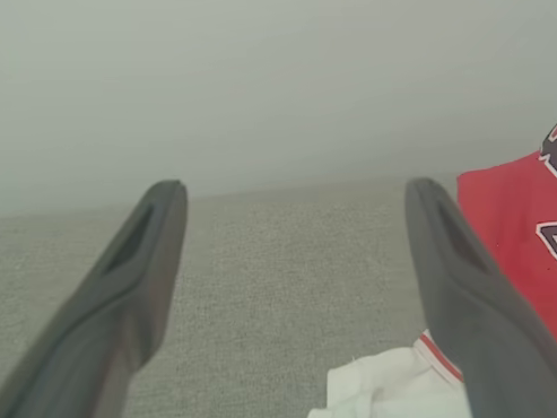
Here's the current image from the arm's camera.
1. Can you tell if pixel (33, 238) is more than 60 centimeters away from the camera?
no
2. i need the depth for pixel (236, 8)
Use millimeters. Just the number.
559
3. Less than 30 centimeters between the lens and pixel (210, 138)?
no
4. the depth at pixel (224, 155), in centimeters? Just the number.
64.1
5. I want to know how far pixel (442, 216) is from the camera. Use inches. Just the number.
3.6
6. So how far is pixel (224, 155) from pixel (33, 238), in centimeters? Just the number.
25.8
